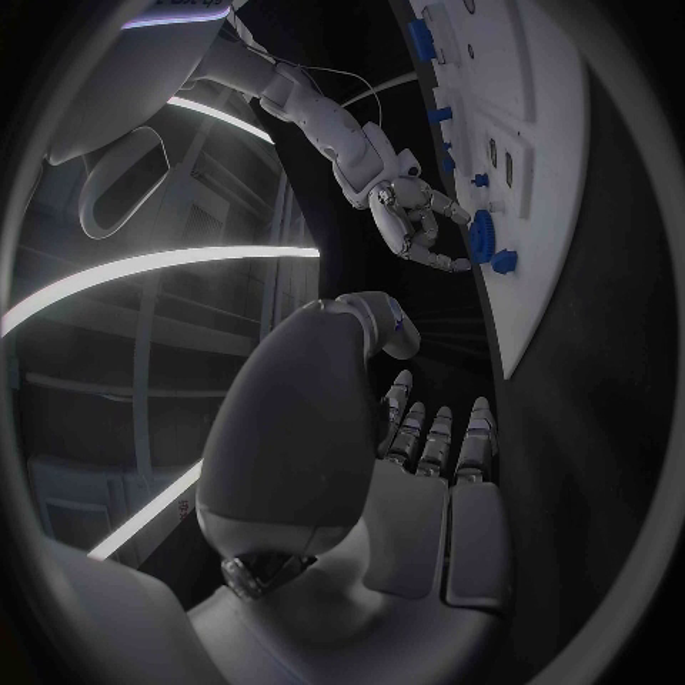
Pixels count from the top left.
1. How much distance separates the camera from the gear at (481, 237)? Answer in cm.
about 20.3 cm
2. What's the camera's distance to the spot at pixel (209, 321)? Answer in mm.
about 1889 mm
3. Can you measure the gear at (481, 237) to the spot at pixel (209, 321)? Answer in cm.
about 241.2 cm
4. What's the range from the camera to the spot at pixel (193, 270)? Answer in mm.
about 1717 mm
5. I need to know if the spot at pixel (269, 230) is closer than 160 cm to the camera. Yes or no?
no
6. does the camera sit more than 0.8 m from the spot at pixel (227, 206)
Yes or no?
yes
